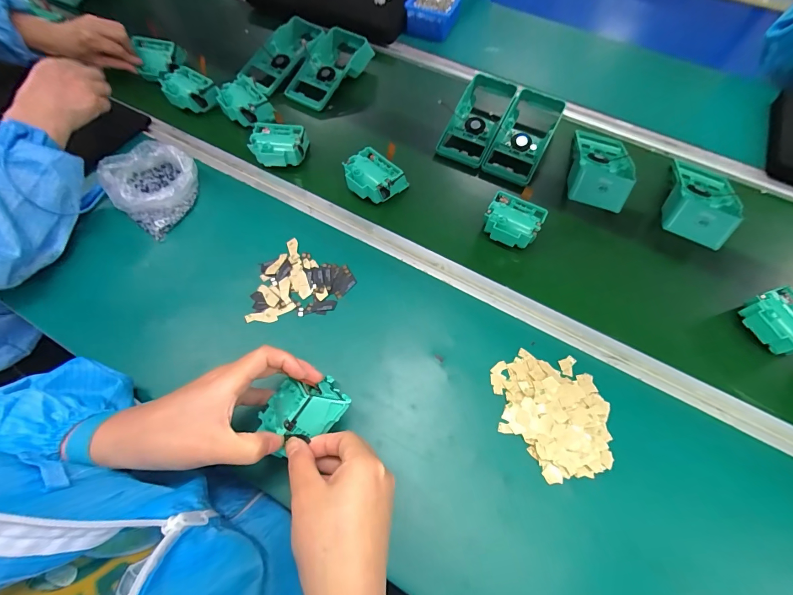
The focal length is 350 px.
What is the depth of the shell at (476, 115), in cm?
59.2
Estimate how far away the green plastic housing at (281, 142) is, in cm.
53.2
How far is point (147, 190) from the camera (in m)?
0.46
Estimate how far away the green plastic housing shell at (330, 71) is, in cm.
64.1
